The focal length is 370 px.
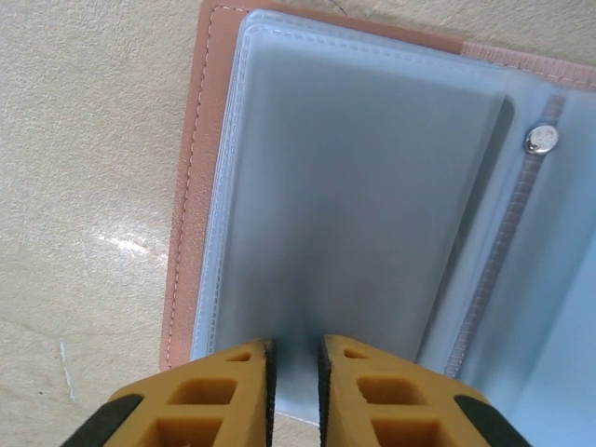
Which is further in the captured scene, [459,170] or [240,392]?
[459,170]

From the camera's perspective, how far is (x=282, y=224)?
0.091 m

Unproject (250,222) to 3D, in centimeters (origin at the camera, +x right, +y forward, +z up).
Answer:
(-1.1, 9.2, 0.0)

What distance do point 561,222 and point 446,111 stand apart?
0.039 meters

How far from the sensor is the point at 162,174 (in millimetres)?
98

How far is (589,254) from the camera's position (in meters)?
0.086

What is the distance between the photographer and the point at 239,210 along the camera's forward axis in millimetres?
92

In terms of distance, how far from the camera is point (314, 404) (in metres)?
0.102

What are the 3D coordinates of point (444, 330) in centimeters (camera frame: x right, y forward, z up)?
(4.0, 9.8, -2.9)

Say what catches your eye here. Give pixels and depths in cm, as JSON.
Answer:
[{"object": "card holder", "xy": [190, 182], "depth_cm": 9.7}, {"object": "metal snap", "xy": [541, 140], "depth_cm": 8.3}]

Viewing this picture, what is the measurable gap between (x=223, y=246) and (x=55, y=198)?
0.051 m

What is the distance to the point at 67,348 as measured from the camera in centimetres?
11.5

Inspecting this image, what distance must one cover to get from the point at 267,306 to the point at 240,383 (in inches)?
1.15

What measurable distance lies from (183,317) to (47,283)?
0.043 m

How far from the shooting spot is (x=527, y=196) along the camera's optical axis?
88 mm

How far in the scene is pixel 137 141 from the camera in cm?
9.6
